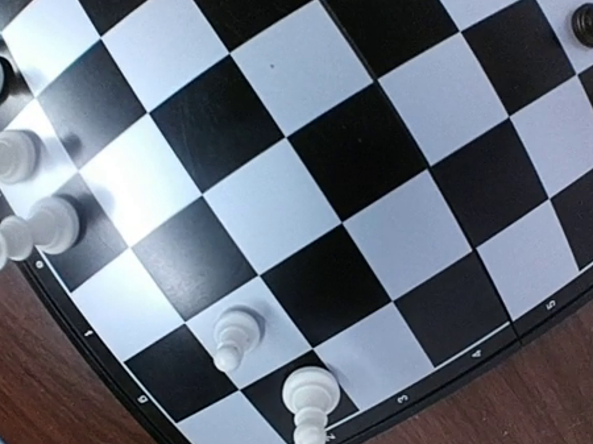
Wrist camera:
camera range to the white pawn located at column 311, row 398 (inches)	6
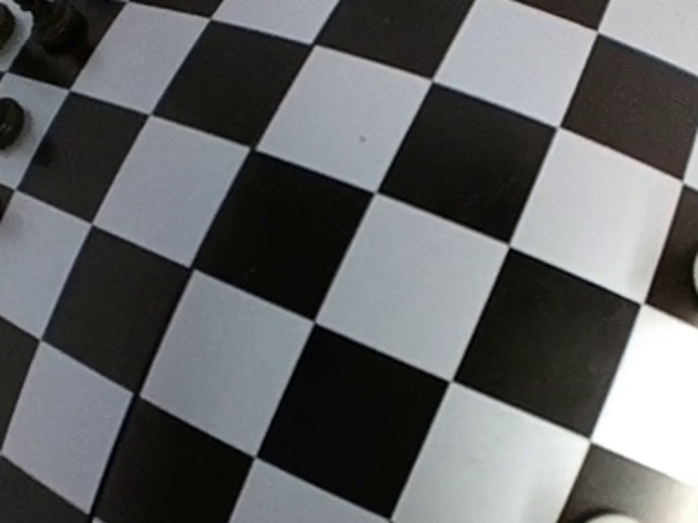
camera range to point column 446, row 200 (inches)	5
